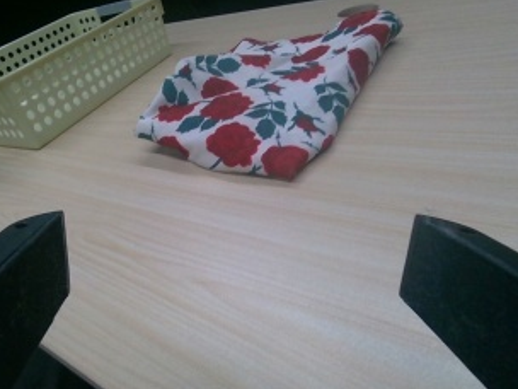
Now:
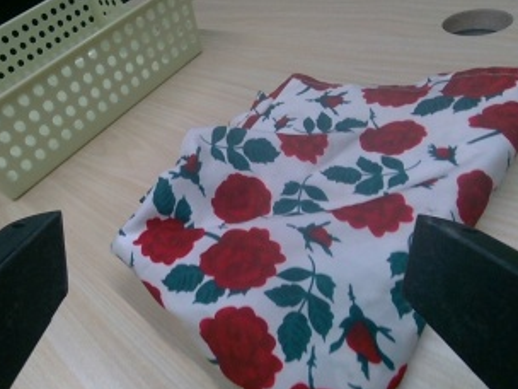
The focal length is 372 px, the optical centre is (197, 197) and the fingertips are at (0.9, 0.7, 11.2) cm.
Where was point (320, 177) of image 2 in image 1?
[269, 74]
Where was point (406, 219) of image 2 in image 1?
[321, 71]
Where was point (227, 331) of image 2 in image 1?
[224, 136]
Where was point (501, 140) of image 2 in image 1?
[370, 37]
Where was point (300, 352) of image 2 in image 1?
[270, 134]
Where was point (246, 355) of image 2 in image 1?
[238, 144]
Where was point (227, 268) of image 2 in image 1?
[218, 111]
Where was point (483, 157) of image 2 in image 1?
[361, 43]
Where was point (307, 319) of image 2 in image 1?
[272, 120]
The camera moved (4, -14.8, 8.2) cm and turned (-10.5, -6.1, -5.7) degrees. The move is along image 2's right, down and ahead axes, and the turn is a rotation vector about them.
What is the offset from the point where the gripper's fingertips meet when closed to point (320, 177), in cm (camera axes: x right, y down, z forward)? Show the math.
Match in image 1: (269, 74)
Lens distortion: small
Corrected for the turn = (269, 74) rotated by (10.5, 6.1, 5.7) degrees = (336, -2)
Shift in y = -2 - 177 = -179 px
Pixels from centre = -2 - 197 = -199 px
Depth = (focal length · move down - pixels from centre · move ahead) / shift = (372 · (-14.8) - (-199) · 8.2) / (-179) = (-5505.6 - (-1631.8)) / (-179) = -3873.8 / (-179) = 21.6 cm
Right of the camera = (x - centre x) · depth / focal length = (320 - 197) · 21.6 / 372 = 7.1 cm
Down from the camera = (y - centre y) · depth / focal length = (177 - 197) · 21.6 / 372 = -1.2 cm
From the fingertips = (right, down, depth) - fingertips = (7.1, -1.2, 21.6) - (0.9, 0.7, 11.2) = (6.2, -1.9, 10.4) cm
If I closed now, would that point be between the fingertips? no
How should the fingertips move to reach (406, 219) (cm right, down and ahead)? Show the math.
Match in image 1: (321, 71)
Lens distortion: small
Corrected for the turn = (321, 71) rotated by (10.5, 6.1, 5.7) degrees = (397, -2)
Shift in y = -2 - 219 = -221 px
Pixels from centre = -2 - 197 = -199 px
Depth = (focal length · move down - pixels from centre · move ahead) / shift = (372 · (-14.8) - (-199) · 8.2) / (-221) = (-5505.6 - (-1631.8)) / (-221) = -3873.8 / (-221) = 17.5 cm
Right of the camera = (x - centre x) · depth / focal length = (406 - 197) · 17.5 / 372 = 9.8 cm
Down from the camera = (y - centre y) · depth / focal length = (219 - 197) · 17.5 / 372 = 1.0 cm
From the fingertips = (right, down, depth) - fingertips = (9.8, 1.0, 17.5) - (0.9, 0.7, 11.2) = (8.9, 0.3, 6.3) cm
If I closed now, would that point be between the fingertips? no
